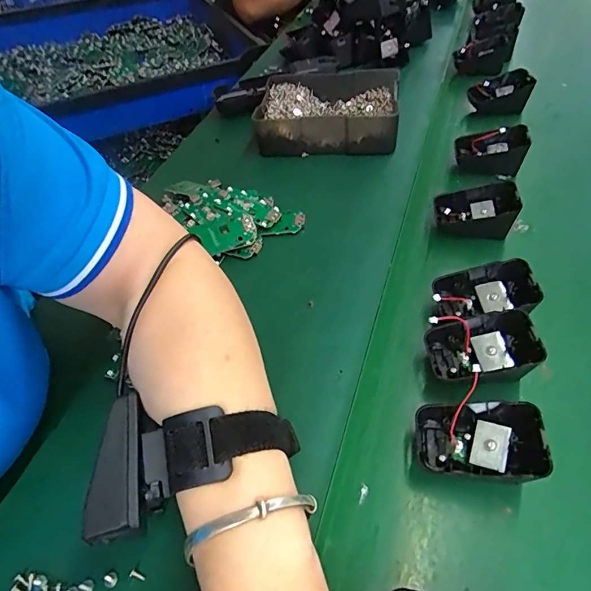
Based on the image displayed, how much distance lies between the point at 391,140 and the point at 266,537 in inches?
15.93

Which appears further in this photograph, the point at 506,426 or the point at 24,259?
the point at 506,426

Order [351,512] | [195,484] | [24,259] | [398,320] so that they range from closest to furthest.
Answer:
1. [195,484]
2. [24,259]
3. [351,512]
4. [398,320]

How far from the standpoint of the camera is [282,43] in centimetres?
67.2

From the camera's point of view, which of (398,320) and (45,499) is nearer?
(45,499)

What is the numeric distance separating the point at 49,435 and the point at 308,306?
0.212m

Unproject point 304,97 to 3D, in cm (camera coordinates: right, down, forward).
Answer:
(1.1, -24.2, 51.5)

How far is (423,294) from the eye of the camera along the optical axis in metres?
0.347

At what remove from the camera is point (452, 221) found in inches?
14.84

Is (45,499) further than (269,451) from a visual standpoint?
Yes

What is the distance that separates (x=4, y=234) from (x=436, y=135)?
44.0cm

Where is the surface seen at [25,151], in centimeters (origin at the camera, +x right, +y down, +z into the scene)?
(-14.1, -7.5, 21.9)

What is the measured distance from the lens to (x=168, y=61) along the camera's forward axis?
87.6 centimetres

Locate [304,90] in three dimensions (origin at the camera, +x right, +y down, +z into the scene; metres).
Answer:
(0.012, -0.254, 0.520)

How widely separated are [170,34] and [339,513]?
1.024 metres

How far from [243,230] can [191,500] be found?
0.800 ft

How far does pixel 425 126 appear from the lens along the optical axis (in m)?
0.499

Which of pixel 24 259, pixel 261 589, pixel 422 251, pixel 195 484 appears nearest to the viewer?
pixel 261 589

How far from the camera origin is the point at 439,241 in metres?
0.386

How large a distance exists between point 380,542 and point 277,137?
39.7cm

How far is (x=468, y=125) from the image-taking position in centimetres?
51.1

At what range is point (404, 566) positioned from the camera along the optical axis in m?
0.232

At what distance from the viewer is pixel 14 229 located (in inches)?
8.79
